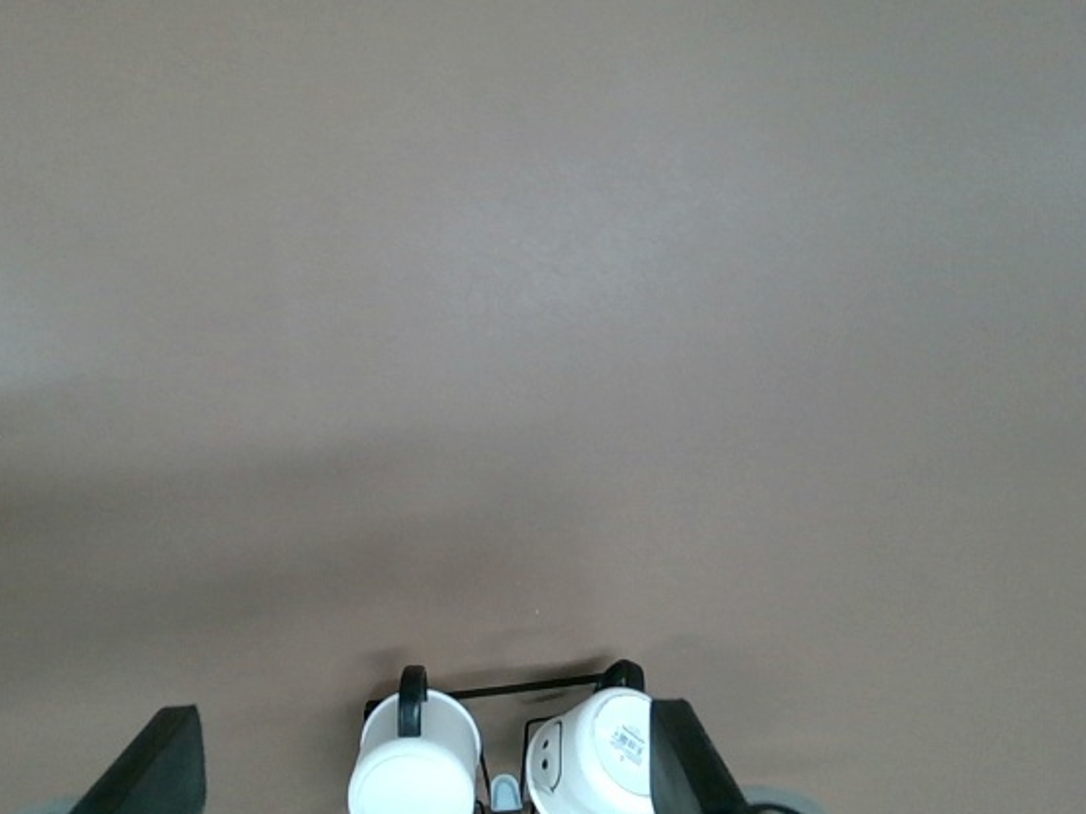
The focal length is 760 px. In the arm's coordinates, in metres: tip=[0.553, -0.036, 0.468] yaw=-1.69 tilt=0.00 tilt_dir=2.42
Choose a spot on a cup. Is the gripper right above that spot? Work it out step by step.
Cup: pixel (409, 789)
Going straight down, the gripper lands at: (461, 443)
Error right in the picture ≈ -0.036 m
Error up in the picture ≈ -0.211 m
Picture right, in the arm's axes = (cos(yaw), sin(yaw)) = (cos(-1.69), sin(-1.69)) = (-0.119, -0.993)
Picture up, in the arm's axes = (-sin(yaw), cos(yaw)) = (0.993, -0.119)
Move = error right * picture right + error up * picture up = -0.036 * (-0.119, -0.993) + (-0.211) * (0.993, -0.119) = (-0.205, 0.061) m
Goal = tip + move = (0.553, -0.036) + (-0.205, 0.061) = (0.348, 0.025) m
Length of the move = sqrt((-0.205)^2 + 0.061^2) = 0.214 m
Lined up (within 0.02 m)? 0.214 >= 0.02, so no
